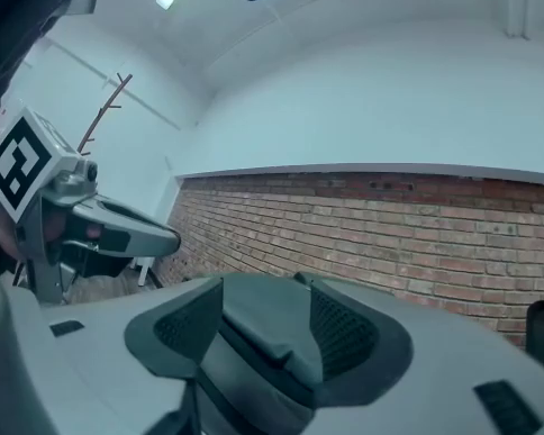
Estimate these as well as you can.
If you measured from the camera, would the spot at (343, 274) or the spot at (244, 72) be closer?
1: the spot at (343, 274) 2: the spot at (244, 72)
1
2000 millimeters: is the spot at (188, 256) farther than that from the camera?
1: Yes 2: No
2
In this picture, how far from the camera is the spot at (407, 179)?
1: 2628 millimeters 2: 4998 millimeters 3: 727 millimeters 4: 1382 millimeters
3
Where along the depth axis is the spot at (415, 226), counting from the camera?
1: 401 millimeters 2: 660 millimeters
2
